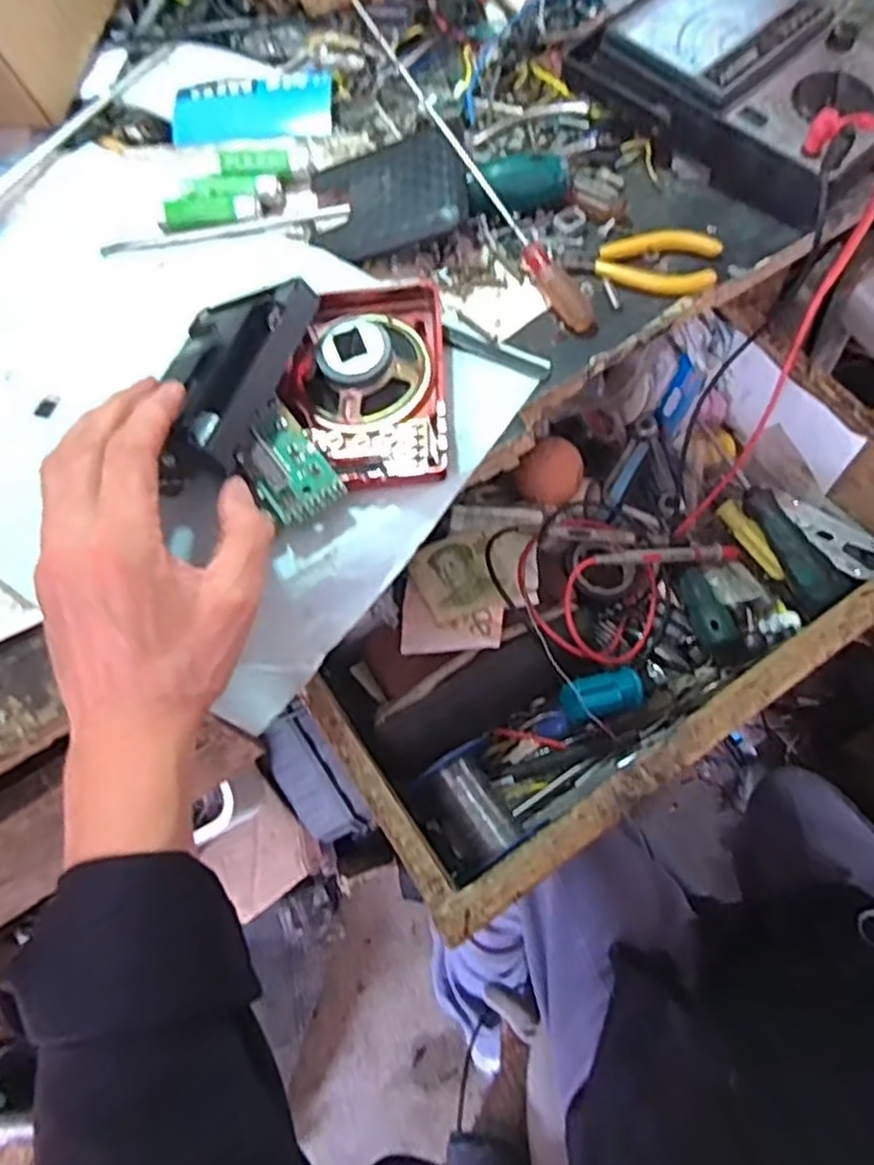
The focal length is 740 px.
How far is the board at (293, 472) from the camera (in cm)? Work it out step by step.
Endpoints: (261, 415), (330, 506)
True size: about 5.5 cm
Size in pixels = sqrt((330 - 261)^2 + (506 - 415)^2) = 114 px
Distance from the camera = focal length * true size / size in pixels = 740 * 5.5 / 114 = 35.7 cm
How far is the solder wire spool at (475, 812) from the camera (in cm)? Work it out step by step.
Endpoints: (439, 760), (500, 859)
True size: about 7.4 cm
Size in pixels = sqrt((500 - 439)^2 + (859 - 760)^2) = 116 px
Distance from the camera = focal length * true size / size in pixels = 740 * 7.4 / 116 = 47.2 cm
